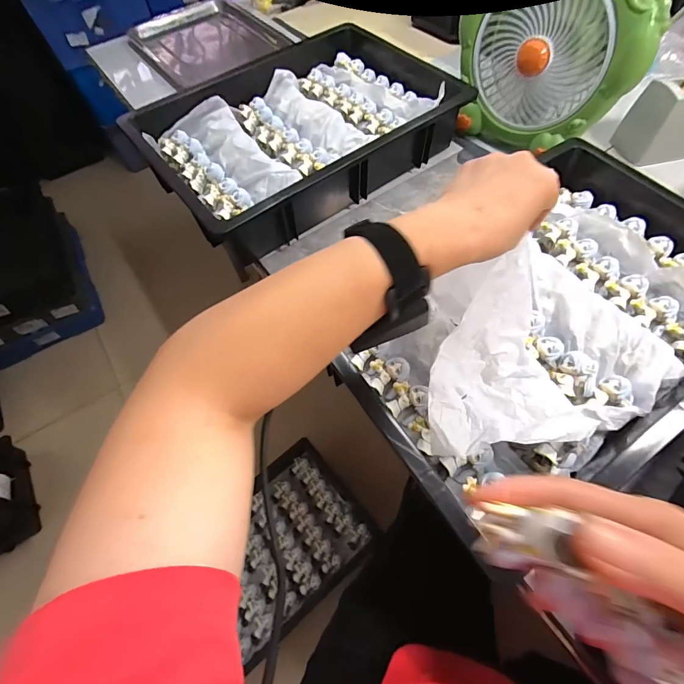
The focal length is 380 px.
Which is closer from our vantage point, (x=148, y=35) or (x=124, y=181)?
(x=148, y=35)

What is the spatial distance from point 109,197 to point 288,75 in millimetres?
1521

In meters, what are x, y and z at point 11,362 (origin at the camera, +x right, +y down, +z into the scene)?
(-1.502, 0.093, 1.718)

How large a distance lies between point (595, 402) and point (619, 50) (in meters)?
0.43

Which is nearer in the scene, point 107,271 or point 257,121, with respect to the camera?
point 257,121

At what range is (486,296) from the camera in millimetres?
333

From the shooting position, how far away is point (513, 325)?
356 mm

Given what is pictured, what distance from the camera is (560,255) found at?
45.5 cm

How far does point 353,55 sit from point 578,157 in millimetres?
429

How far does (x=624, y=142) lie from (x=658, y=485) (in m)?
0.51

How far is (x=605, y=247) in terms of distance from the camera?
17.78 inches

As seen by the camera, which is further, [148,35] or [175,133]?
[148,35]

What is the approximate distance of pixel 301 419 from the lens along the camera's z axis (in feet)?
3.29

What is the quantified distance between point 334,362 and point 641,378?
304mm

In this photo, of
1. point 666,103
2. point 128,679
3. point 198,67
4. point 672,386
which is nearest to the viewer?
point 128,679

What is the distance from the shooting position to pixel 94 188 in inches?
69.43

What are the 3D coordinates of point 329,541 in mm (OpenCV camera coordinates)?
(-31, 496, 937)

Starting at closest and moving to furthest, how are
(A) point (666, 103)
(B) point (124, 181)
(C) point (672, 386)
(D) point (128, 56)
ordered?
1. (C) point (672, 386)
2. (A) point (666, 103)
3. (D) point (128, 56)
4. (B) point (124, 181)

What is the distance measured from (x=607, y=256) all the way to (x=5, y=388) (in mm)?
2305

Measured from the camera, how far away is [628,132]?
57.3cm

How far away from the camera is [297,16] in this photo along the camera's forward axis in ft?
2.86

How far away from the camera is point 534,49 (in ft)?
1.63

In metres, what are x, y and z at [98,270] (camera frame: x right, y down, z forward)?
(-1.179, -0.344, 1.828)
